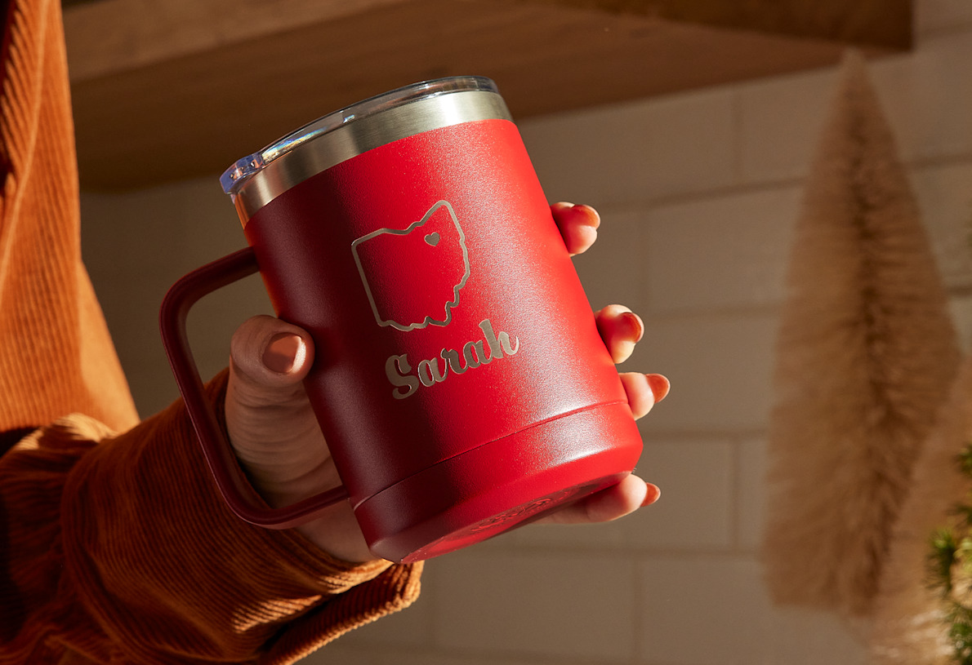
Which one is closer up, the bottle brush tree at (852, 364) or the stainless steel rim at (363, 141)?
stainless steel rim
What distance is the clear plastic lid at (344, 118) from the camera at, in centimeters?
40.3
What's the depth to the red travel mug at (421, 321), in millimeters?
402
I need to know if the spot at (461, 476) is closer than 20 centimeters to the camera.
no
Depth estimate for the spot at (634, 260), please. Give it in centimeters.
95.5
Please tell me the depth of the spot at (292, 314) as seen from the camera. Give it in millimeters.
425
